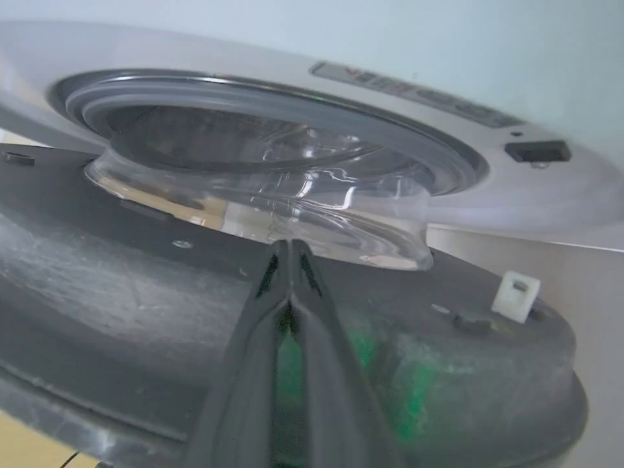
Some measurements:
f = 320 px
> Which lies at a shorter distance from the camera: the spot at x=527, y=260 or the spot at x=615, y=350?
the spot at x=615, y=350
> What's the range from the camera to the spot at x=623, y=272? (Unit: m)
about 0.482m
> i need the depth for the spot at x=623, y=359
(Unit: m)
about 0.472m
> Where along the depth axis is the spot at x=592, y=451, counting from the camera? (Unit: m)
about 0.480m
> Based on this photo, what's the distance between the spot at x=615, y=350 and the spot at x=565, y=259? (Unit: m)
about 0.142m
